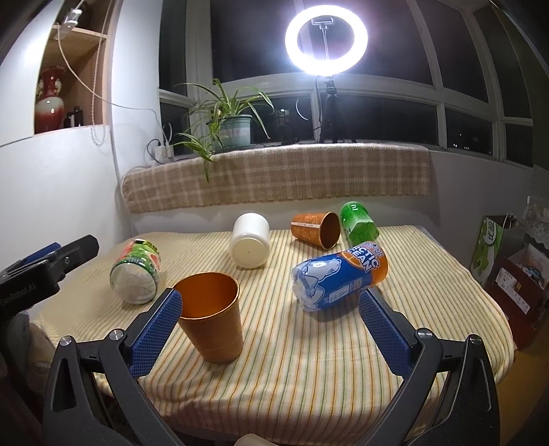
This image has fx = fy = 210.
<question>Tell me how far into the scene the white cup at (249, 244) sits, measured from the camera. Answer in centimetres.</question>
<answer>~34 centimetres</answer>
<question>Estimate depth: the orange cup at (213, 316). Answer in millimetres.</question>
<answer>~156 millimetres</answer>
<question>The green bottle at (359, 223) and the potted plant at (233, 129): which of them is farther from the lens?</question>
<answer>the potted plant</answer>
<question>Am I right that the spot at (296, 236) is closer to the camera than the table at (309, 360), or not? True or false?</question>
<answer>false</answer>
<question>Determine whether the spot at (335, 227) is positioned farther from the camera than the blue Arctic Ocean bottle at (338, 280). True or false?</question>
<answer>true</answer>
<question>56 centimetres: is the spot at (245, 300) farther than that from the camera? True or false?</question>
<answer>false</answer>
